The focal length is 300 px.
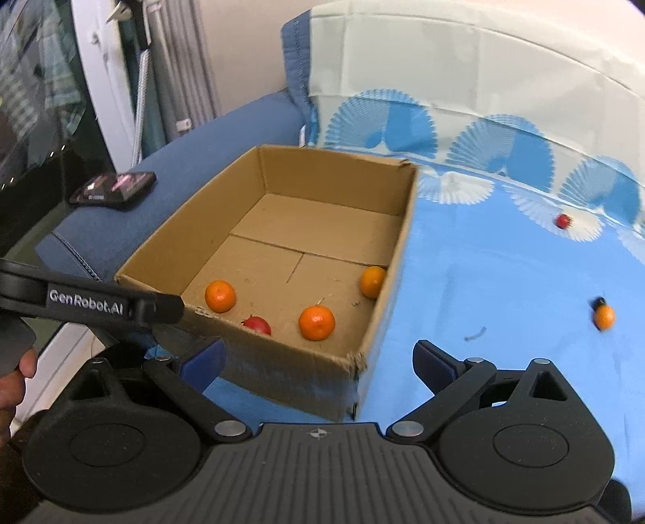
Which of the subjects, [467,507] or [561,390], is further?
[561,390]

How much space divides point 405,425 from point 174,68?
1.044 meters

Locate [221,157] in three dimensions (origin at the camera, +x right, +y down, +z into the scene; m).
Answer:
(-0.168, -0.193, 0.475)

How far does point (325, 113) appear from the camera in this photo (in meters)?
0.665

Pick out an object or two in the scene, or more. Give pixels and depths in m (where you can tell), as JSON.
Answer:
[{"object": "red tomato", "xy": [257, 325]}, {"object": "small red fruit", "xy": [562, 221], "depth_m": 0.469}, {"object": "black phone", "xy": [113, 190], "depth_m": 0.353}, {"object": "small orange fruit", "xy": [604, 317]}, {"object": "open cardboard box", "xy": [403, 226]}, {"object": "cloth", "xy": [504, 282], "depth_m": 0.407}]

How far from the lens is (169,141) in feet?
2.700

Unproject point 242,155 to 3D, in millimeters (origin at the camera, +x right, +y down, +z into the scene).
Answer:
(-129, -190, 467)

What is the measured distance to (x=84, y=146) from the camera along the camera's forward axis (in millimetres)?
1058

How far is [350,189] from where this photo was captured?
1.619ft

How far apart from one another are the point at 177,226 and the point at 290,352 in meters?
0.250

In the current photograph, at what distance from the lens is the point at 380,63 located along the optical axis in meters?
0.559

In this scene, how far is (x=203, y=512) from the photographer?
0.033 metres

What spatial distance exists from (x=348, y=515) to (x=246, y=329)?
0.206 m

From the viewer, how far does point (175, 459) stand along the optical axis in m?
0.044

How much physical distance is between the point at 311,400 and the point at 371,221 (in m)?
0.311

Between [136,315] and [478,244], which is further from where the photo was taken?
[478,244]

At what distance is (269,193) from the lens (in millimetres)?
560

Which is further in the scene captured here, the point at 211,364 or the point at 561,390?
the point at 211,364
